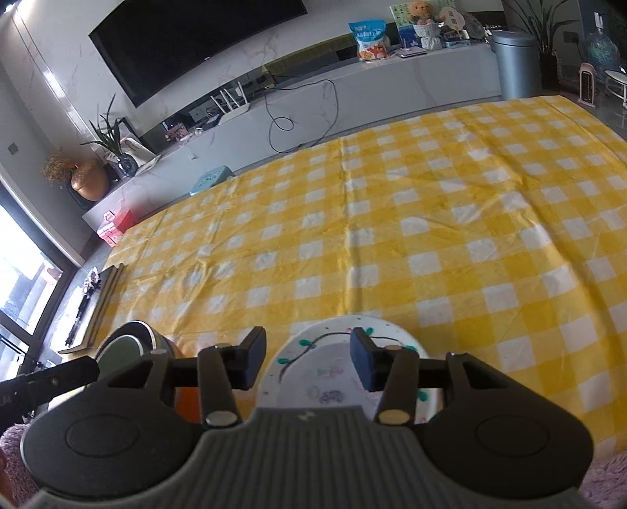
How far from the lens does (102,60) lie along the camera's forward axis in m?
1.205

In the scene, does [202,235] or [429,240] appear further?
[202,235]

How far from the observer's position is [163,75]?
4.348ft

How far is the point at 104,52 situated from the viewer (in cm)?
111.6

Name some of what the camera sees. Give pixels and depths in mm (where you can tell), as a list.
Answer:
- low white cabinet (392, 78): 1219 mm
- orange bowl (184, 396)
- white painted plate (388, 333): 226 mm
- small white bowl (329, 376): 223 mm

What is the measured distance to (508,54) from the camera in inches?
33.99

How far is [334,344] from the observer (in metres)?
0.231

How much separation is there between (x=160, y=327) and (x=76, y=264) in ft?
8.109

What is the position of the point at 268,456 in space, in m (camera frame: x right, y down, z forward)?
(-0.007, 0.035, 0.045)

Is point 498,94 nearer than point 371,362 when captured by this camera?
No

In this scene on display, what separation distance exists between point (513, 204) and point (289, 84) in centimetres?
152.4

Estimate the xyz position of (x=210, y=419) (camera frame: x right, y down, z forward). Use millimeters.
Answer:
(-21, 34, 55)

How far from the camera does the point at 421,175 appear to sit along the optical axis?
1.189ft

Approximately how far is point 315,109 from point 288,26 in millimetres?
549

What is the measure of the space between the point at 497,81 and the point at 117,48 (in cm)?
220.0

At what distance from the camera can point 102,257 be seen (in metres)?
1.897

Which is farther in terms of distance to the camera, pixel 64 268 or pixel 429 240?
pixel 64 268

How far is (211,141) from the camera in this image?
1.519m
